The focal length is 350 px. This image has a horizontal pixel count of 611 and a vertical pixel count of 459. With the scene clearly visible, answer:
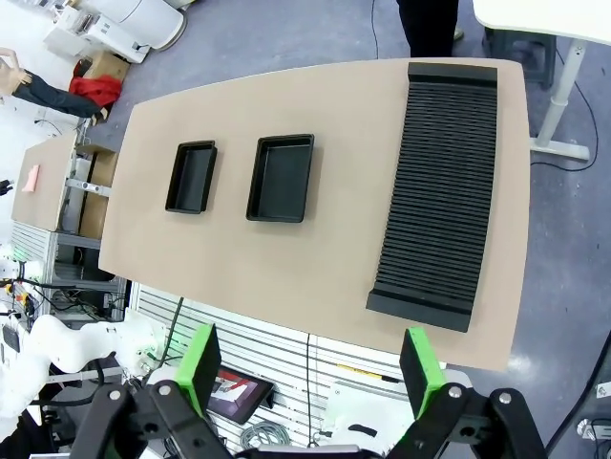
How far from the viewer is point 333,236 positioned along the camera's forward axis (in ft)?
2.196

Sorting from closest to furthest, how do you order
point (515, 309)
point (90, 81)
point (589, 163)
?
point (515, 309), point (589, 163), point (90, 81)

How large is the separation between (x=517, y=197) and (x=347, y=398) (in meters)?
0.562

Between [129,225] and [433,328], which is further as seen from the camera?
[129,225]

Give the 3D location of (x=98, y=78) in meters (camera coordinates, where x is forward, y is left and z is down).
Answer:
(2.430, 1.863, -1.442)

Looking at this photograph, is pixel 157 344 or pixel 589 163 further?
pixel 589 163

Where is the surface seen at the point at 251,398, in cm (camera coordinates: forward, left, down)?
(78.5, 13.6, 39.8)

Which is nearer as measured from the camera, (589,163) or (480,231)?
(480,231)

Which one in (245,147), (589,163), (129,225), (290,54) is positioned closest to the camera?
(245,147)

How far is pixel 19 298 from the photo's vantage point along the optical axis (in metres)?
1.588

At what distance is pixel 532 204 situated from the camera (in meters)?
1.246

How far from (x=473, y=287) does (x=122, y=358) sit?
1014mm

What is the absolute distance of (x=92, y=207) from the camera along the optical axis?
2018 millimetres

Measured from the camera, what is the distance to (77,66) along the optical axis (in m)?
2.419

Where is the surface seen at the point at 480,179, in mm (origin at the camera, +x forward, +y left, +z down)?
(534, -305, -104)

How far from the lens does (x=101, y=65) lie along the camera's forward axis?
7.928 ft

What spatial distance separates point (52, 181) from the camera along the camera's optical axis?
1637mm

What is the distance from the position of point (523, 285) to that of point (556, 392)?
51.9 cm

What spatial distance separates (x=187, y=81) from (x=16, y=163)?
198.1 cm

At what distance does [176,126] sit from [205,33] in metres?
1.892

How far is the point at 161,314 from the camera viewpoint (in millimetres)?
1036

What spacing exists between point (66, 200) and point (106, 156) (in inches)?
22.58

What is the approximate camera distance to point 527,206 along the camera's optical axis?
509mm
